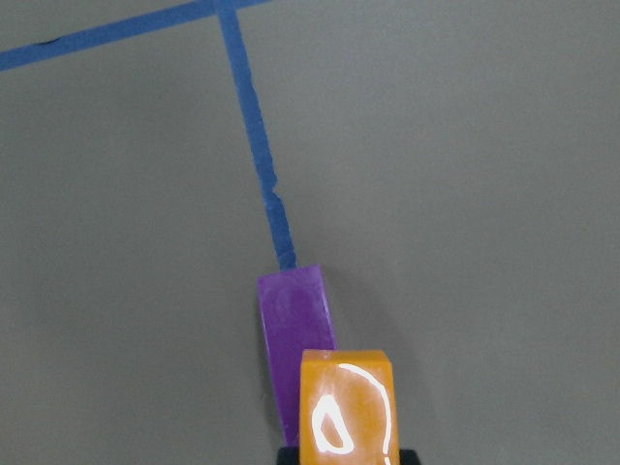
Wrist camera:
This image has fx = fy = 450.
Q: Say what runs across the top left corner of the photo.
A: It is a straight blue strip that looks like tape on the grey surface.
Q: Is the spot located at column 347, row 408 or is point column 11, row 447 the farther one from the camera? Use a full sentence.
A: Of the spot located at column 347, row 408 and point column 11, row 447, the more remote from the camera is point column 11, row 447.
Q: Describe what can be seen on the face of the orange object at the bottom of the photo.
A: It has a bright, pale curved patch that looks like a glossy reflection.
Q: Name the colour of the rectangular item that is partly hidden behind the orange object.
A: Purple
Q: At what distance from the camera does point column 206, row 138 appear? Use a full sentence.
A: The distance from the camera to point column 206, row 138 is 236 millimeters.
